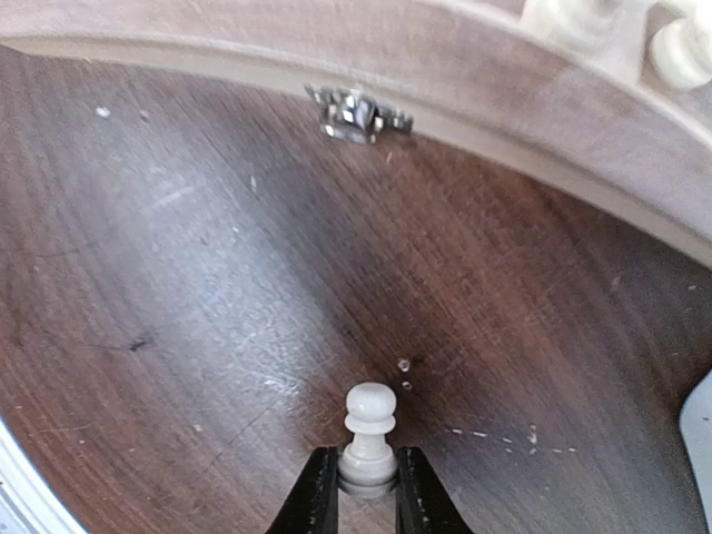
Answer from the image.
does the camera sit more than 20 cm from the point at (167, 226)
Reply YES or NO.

NO

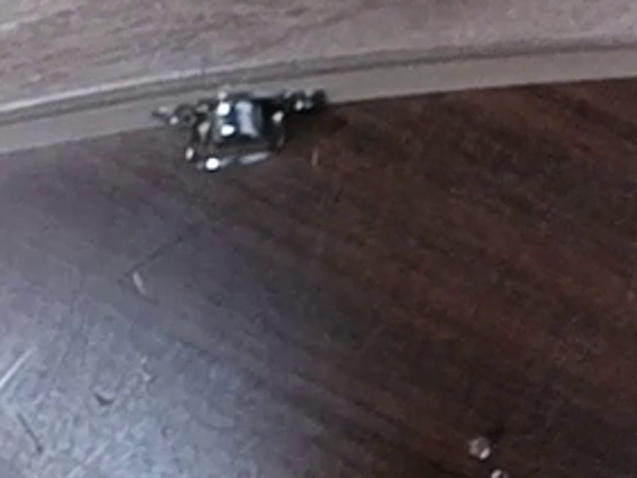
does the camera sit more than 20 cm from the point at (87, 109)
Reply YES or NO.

NO

